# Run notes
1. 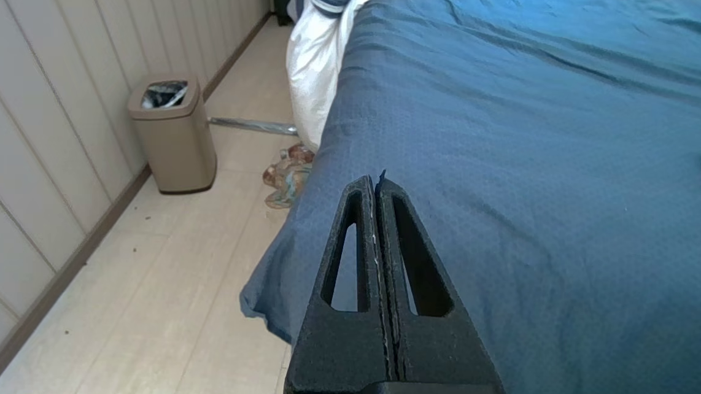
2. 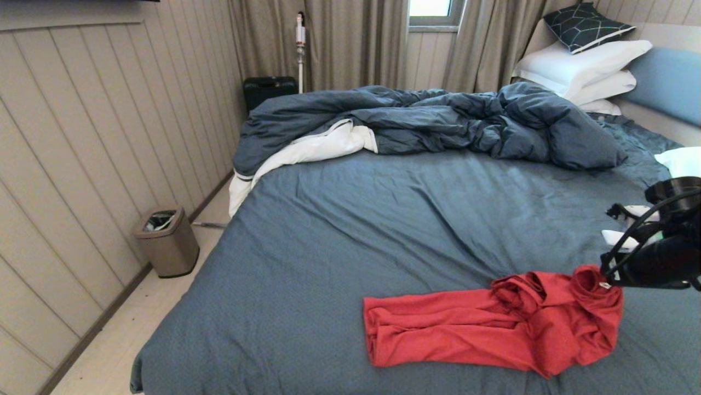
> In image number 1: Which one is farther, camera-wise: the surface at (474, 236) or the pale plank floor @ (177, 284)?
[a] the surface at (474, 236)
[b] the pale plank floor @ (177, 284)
b
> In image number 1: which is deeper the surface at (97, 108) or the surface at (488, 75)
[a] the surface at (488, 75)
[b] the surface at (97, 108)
b
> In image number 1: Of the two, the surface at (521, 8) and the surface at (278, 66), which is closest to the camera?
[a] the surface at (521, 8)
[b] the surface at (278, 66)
a
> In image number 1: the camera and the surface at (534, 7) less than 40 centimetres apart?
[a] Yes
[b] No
b
